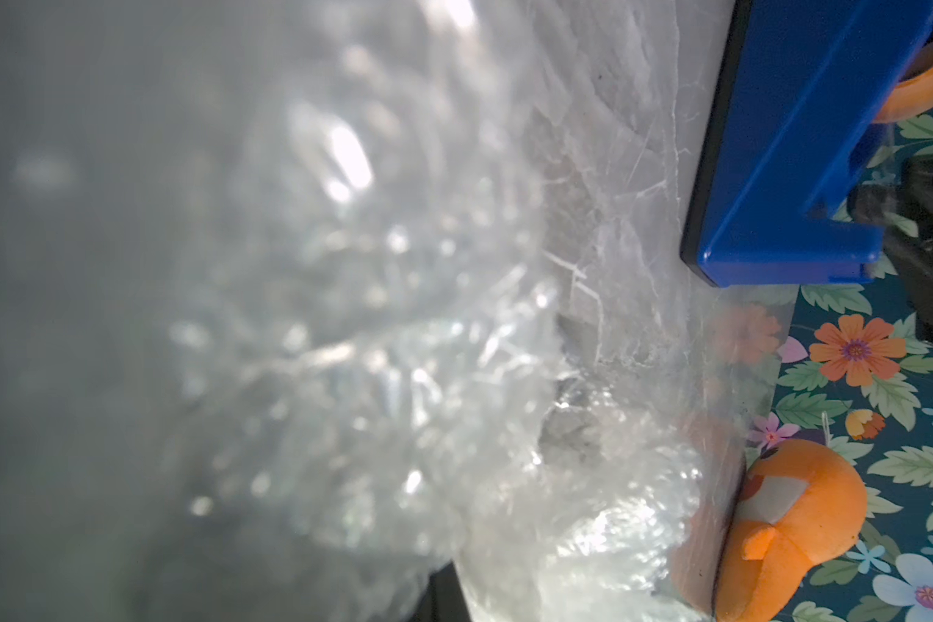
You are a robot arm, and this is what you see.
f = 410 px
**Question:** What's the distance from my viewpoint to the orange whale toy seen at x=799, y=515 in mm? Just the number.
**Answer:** 416

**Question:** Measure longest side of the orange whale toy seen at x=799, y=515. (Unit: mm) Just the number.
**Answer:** 180

